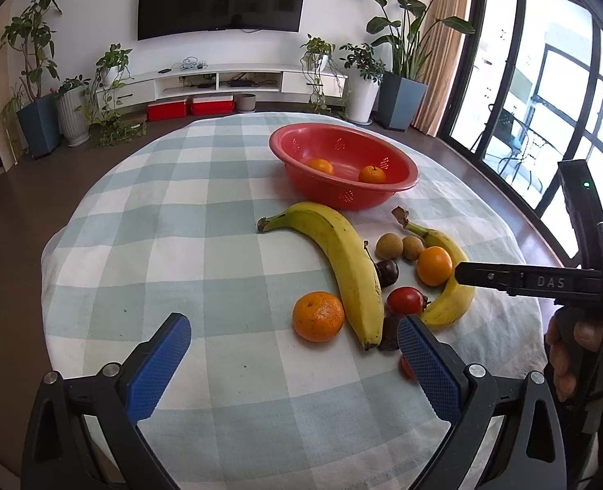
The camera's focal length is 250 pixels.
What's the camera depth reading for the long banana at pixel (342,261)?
Somewhere near 211 mm.
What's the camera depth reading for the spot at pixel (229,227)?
Somewhere near 261 mm.
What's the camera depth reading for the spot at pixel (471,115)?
Somewhere near 2008 mm.
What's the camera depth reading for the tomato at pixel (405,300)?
Somewhere near 194 mm.
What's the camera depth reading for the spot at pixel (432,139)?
Somewhere near 2233 mm.
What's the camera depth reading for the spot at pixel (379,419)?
Somewhere near 143 mm.
